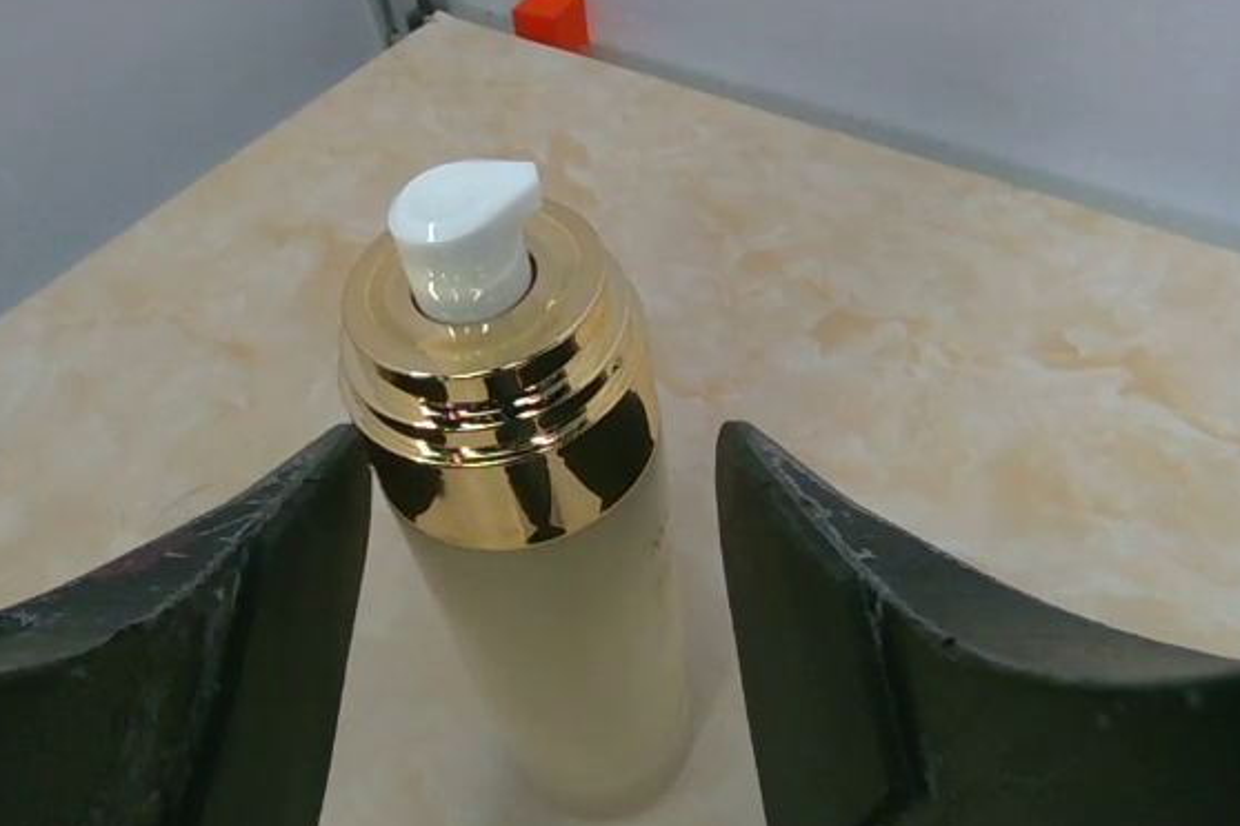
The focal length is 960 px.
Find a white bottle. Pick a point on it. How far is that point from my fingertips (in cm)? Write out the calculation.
Where the fingertips would meet: at (543, 445), depth ≈ 14.9 cm
White bottle: at (494, 340), depth ≈ 11.5 cm
Ahead = object depth - fingertip depth = 11.5 - 14.9 = -3.4 cm
Right of the fingertips ≈ -0.5 cm
Down from the fingertips ≈ -1.7 cm
Straight-line distance = √(ahead² + right² + down²) = √((-3.4)² + (-0.5)² + (-1.7)²) = 3.8 cm
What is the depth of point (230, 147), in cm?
47.7
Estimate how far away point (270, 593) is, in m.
0.09
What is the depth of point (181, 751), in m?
0.07
